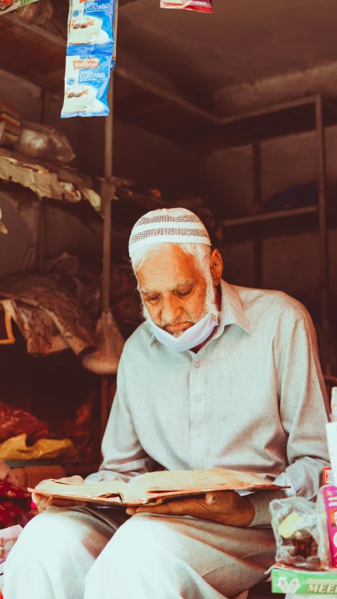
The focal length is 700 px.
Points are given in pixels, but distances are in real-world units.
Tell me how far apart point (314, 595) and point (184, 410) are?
3.07 feet

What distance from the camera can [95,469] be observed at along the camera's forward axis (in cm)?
392

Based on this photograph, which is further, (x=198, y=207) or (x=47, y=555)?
(x=198, y=207)

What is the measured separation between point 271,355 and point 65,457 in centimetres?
199

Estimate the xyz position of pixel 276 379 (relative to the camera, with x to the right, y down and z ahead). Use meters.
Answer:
(0.32, 0.24, 2.07)

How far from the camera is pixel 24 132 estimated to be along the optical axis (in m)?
3.65

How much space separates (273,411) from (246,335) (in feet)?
0.83

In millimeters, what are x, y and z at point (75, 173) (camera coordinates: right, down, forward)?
(-502, -685, 3801)

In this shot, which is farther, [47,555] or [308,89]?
[308,89]

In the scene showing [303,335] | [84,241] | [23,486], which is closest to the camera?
[303,335]

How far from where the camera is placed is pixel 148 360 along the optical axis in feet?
7.68

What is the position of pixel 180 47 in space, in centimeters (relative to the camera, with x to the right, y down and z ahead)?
(7, -156, 435)

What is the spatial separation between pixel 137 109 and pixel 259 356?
10.3 feet

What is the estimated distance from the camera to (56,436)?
3.78 meters

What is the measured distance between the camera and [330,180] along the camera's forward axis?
4850 mm

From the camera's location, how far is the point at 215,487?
1531 mm

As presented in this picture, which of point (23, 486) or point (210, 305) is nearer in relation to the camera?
point (210, 305)

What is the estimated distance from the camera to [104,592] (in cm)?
158

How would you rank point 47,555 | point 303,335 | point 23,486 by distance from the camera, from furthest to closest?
point 23,486
point 303,335
point 47,555

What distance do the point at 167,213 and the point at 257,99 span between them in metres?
3.04

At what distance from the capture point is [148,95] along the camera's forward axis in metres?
4.56

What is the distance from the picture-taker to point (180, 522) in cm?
168

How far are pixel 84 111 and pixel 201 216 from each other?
104 inches
